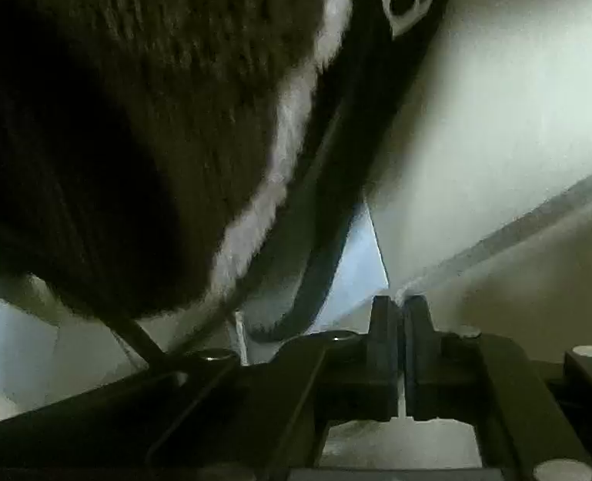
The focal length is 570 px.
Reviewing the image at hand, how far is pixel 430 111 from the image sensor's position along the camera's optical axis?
0.287m

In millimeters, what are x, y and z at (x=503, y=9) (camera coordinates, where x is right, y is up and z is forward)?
(103, 116, 260)

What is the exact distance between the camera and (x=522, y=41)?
0.825 ft

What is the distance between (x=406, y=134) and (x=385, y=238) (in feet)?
0.185

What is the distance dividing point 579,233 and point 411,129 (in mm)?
108

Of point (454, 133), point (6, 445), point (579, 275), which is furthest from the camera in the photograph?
point (454, 133)

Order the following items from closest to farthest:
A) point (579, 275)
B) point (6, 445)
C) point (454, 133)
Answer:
point (6, 445), point (579, 275), point (454, 133)

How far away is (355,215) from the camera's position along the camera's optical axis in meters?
0.317

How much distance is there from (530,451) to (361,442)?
253 mm

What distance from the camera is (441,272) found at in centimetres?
27.4

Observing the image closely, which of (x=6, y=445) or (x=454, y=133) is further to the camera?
(x=454, y=133)

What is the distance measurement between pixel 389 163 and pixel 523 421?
0.247m

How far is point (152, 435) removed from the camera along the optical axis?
71mm

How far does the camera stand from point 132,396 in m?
0.082

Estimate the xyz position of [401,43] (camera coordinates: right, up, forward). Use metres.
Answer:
(0.054, 0.103, 0.286)

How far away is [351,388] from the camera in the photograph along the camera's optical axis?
0.301ft

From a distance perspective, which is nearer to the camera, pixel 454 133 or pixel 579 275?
pixel 579 275

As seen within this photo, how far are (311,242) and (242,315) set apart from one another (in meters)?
0.079

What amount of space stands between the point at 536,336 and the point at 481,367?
0.169 meters

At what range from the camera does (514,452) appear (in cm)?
6.1

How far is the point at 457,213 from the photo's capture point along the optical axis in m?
0.270

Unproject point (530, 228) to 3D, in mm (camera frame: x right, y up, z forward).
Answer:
(104, 4, 243)
